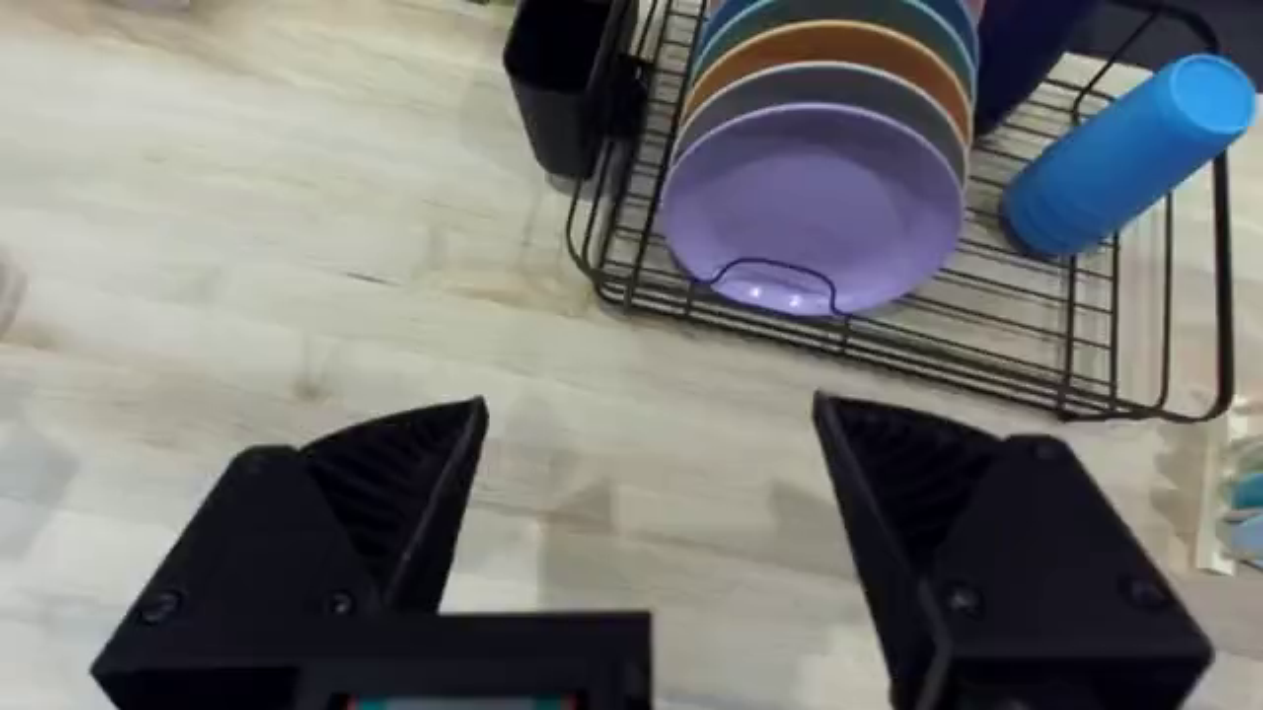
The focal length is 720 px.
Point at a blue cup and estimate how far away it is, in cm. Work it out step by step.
Location: (1125, 158)
Edges: (1096, 113), (1160, 196)
Apparent size = √((1160 − 1096)² + (196 − 113)²) = 105 px
Actual size ≈ 6.4 cm
Depth = focal length × actual size / apparent size = 720 × 6.4 / 105 = 43.9 cm
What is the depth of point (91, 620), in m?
0.419
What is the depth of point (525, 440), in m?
0.469
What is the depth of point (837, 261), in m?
0.469
